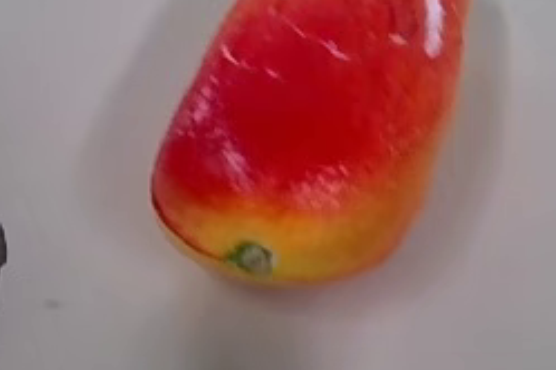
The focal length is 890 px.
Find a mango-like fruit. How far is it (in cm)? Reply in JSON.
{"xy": [298, 152], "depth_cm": 14.8}
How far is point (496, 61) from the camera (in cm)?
21.7
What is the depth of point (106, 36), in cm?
21.2
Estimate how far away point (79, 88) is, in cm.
20.0
